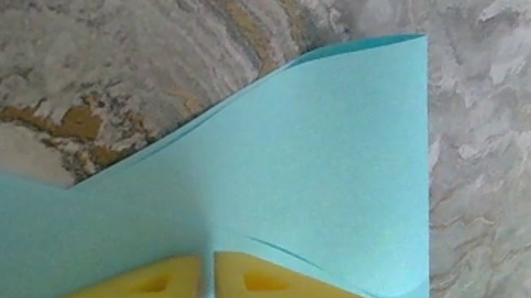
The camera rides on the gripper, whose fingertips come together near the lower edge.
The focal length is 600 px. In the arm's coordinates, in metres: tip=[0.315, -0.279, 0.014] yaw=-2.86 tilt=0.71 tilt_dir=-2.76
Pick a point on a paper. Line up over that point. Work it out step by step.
Paper: at (306, 151)
Where the gripper would land: (196, 281)
Offset right in the image ≈ 0.022 m
Offset up in the image ≈ 0.015 m
Image right, in the arm's axes = (cos(yaw), sin(yaw)) = (cos(-2.86), sin(-2.86)) = (-0.961, -0.278)
Image up, in the arm's axes = (-sin(yaw), cos(yaw)) = (0.278, -0.961)
Move = offset right · image right + offset up · image up = 0.022 · (-0.961, -0.278) + 0.015 · (0.278, -0.961) = (-0.017, -0.021) m
Goal = tip + move = (0.315, -0.279) + (-0.017, -0.021) = (0.298, -0.300) m
Distance to move = √((-0.017)² + (-0.021)²) = 0.027 m
Lined up before the move (within 0.02 m)? 0.027 ≥ 0.02, so no
